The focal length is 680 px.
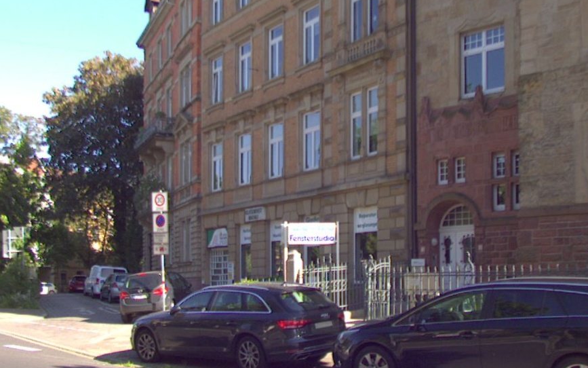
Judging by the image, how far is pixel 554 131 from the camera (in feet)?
54.5

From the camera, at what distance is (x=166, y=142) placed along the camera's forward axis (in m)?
37.1

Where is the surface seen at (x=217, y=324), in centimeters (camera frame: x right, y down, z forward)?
(-130, 231, 1132)

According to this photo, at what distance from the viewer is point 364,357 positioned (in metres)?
9.24

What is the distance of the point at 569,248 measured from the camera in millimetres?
15977

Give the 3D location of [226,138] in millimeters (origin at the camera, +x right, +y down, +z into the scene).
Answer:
(-2985, -1947, 30569)

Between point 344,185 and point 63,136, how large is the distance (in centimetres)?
2933

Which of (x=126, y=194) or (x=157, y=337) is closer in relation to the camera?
(x=157, y=337)

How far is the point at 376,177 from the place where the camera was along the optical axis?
22.1 m

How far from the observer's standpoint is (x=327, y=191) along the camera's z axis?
24375 mm

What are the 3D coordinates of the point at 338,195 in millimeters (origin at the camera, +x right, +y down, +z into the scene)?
(1545, 418, 23864)

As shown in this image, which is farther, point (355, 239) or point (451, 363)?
point (355, 239)

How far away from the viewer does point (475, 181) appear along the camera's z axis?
64.7 feet

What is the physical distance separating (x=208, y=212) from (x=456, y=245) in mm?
14005

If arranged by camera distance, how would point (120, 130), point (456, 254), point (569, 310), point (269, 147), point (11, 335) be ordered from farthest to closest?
point (120, 130), point (269, 147), point (456, 254), point (11, 335), point (569, 310)

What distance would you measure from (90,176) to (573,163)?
122ft

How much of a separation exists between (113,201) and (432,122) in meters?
35.0

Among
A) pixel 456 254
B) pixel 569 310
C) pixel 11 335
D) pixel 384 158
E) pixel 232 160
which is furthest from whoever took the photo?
pixel 232 160

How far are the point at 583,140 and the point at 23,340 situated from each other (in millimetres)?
14433

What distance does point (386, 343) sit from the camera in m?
9.11

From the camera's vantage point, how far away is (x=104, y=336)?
17246mm

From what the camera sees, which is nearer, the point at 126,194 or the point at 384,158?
the point at 384,158

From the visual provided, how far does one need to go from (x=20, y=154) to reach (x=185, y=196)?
28466 millimetres
